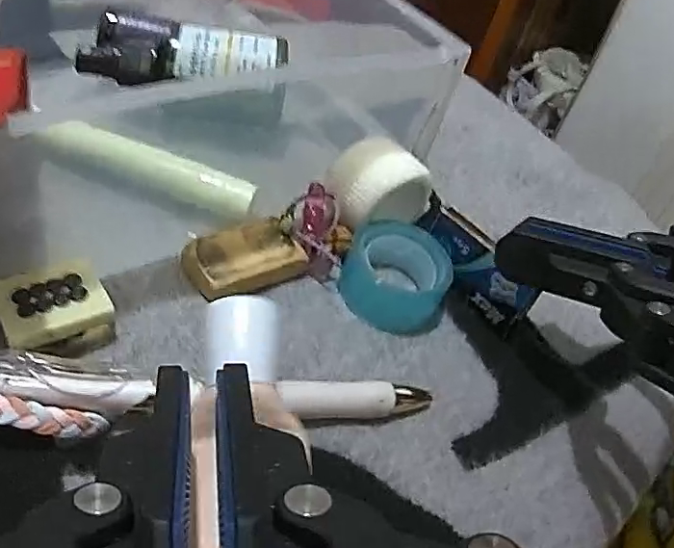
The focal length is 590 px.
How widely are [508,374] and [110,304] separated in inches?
5.51

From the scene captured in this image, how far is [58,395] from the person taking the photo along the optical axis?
143 mm

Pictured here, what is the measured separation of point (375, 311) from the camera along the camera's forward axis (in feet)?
0.671

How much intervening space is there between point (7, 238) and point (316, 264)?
0.108 meters

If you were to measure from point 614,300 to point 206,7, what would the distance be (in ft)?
0.863

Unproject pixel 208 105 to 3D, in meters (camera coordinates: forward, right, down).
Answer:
(0.162, -0.036, -0.049)

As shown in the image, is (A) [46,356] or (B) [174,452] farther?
(A) [46,356]

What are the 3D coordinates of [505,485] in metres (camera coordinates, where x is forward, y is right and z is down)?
(0.176, 0.056, 0.067)

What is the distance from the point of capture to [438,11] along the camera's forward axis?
2.319 meters

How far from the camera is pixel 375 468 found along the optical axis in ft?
0.556

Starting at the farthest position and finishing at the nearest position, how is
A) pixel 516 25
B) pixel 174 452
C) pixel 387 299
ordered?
pixel 516 25 → pixel 387 299 → pixel 174 452

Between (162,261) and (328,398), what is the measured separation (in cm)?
7.9

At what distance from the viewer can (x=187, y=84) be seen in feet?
0.504

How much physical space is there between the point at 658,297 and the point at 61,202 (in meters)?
0.174

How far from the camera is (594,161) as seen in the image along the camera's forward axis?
4.500ft

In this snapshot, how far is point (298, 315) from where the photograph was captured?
0.665 feet

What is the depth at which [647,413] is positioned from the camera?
0.214m

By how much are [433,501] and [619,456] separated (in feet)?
0.270

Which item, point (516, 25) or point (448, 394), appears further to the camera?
point (516, 25)

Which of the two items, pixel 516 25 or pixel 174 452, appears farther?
pixel 516 25

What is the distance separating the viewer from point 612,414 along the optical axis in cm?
20.8

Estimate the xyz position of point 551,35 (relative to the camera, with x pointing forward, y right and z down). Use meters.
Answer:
(1.548, 0.654, -0.666)

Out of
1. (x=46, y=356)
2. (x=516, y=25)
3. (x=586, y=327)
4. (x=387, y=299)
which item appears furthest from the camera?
(x=516, y=25)
